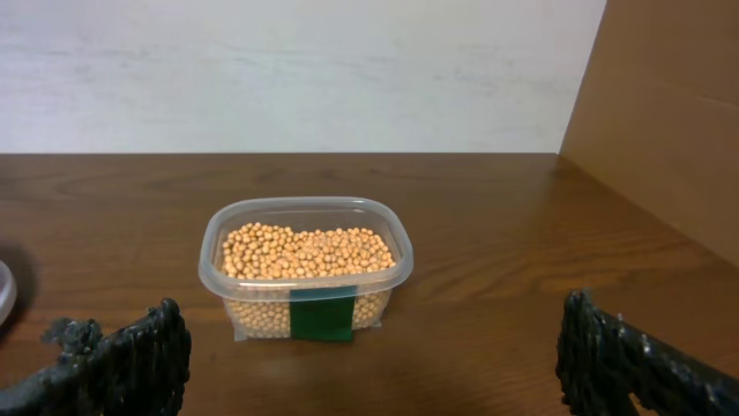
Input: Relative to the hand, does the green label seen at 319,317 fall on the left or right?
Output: Left.
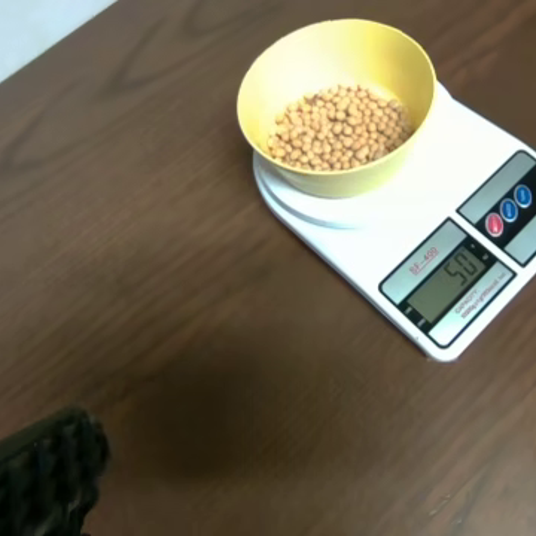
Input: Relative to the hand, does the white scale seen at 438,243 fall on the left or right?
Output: Right.
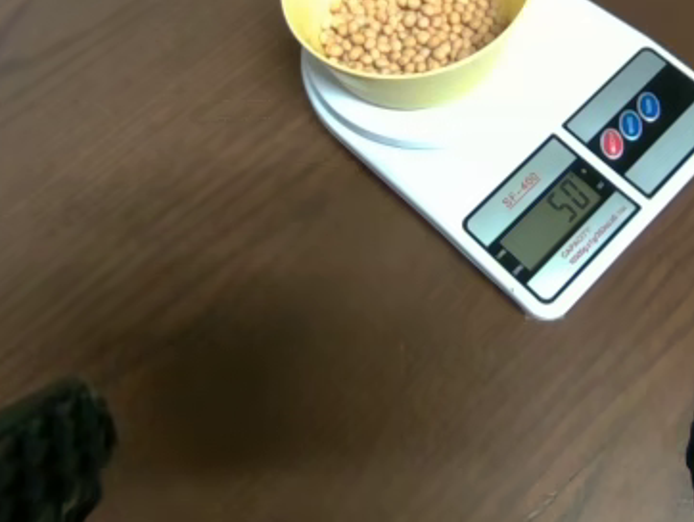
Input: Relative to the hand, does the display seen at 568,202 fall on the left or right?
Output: Right.
